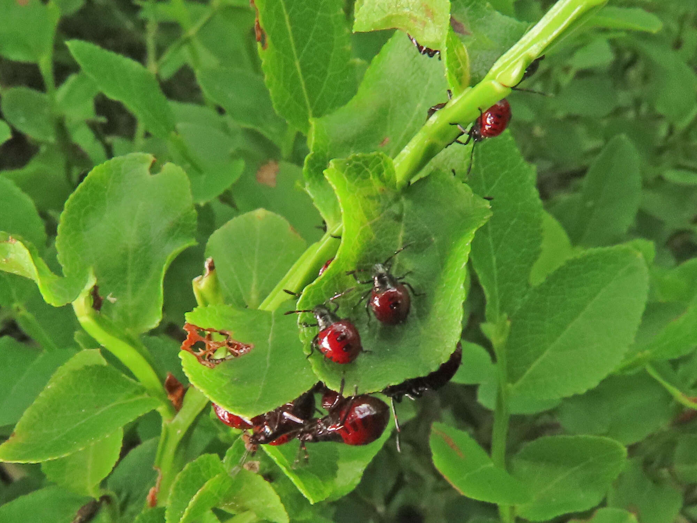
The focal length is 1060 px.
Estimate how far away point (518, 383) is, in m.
0.141
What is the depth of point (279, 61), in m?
0.125
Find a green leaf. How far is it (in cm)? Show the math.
Location: (425, 255)
Endpoints: (379, 389), (389, 161)
Span in the image = sqrt((389 - 379)**2 + (389 - 161)**2) = 228 px
Actual span ~ 2.2 cm
Distance from the camera = focal length * actual span / span in the image = 1060 * 2.2 / 228 = 10.2 cm
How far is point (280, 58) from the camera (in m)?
0.125
